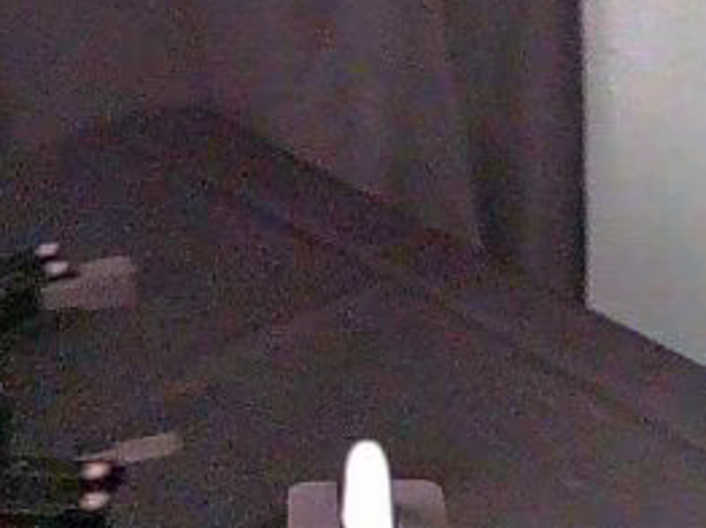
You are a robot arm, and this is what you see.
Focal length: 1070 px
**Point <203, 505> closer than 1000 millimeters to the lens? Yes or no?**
Yes

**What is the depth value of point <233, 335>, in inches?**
22.6 inches

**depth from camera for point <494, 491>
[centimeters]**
46.1 centimeters

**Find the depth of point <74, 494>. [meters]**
0.334 meters

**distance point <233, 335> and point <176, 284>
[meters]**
0.067 meters

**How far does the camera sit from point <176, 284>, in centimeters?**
62.4 centimeters

